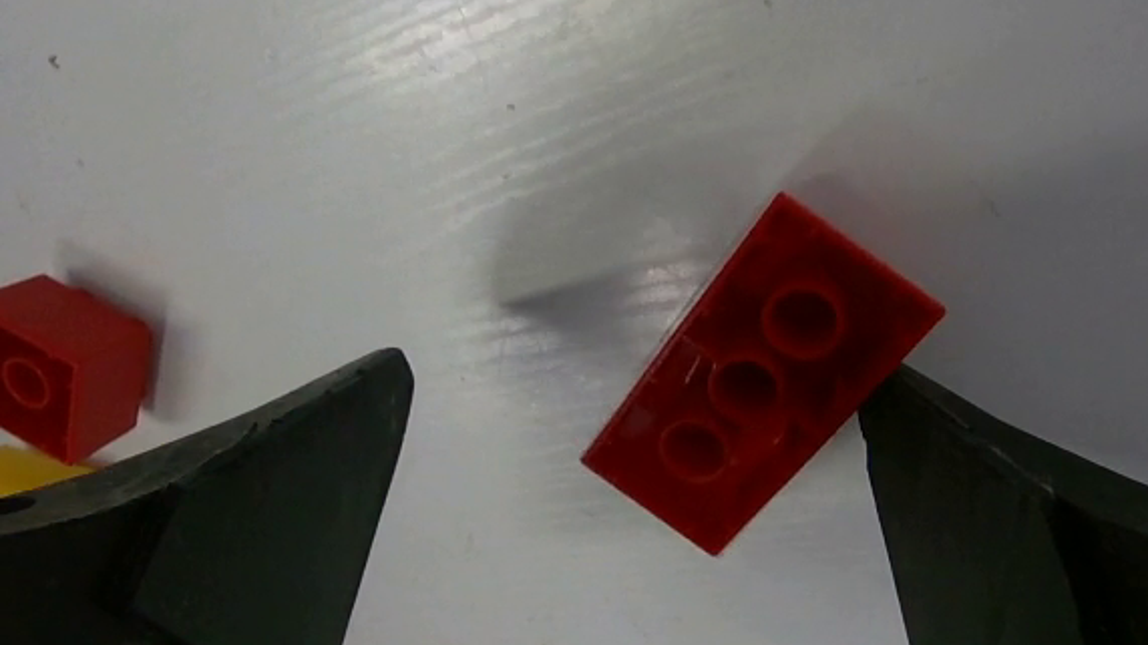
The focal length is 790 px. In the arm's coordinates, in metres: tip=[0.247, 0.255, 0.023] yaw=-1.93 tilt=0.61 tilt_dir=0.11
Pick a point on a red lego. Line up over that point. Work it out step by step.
Red lego: pixel (73, 352)
Going straight down, the gripper lands at: (651, 349)
Error right in the picture ≈ -0.128 m
Error up in the picture ≈ -0.007 m
Picture right, in the arm's axes = (cos(yaw), sin(yaw)) = (cos(-1.93), sin(-1.93)) = (-0.352, -0.936)
Picture up, in the arm's axes = (-sin(yaw), cos(yaw)) = (0.936, -0.352)
Move = error right × picture right + error up × picture up = -0.128 × (-0.352, -0.936) + (-0.007) × (0.936, -0.352) = (0.039, 0.122) m
Goal = tip + move = (0.247, 0.255) + (0.039, 0.122) = (0.286, 0.377) m
Length of the move = √(0.039² + 0.122²) = 0.128 m
Lined up already (within 0.02 m)? 0.128 ≥ 0.02, so no
